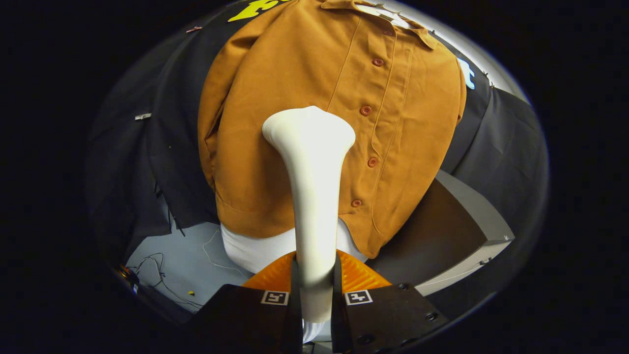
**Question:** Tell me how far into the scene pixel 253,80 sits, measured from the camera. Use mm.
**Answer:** roughly 153 mm

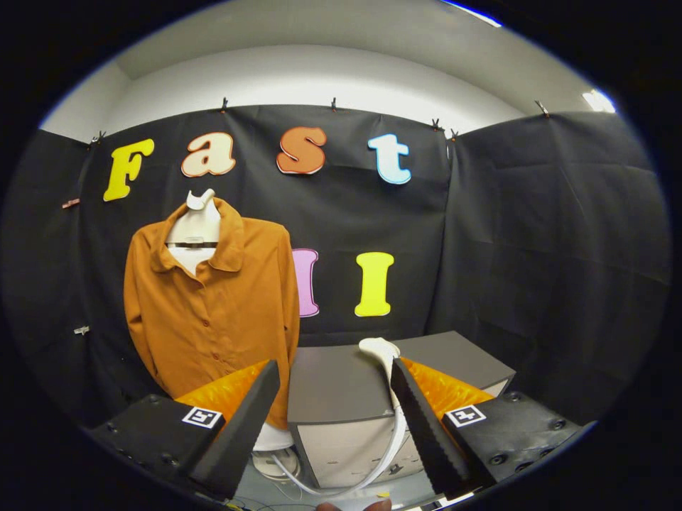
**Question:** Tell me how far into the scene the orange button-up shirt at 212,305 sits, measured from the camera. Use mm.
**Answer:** roughly 428 mm

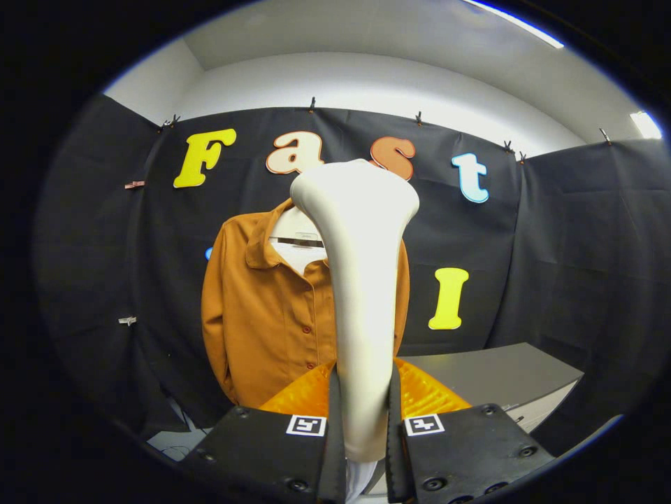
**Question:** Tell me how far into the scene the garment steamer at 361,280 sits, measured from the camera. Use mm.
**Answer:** roughly 112 mm

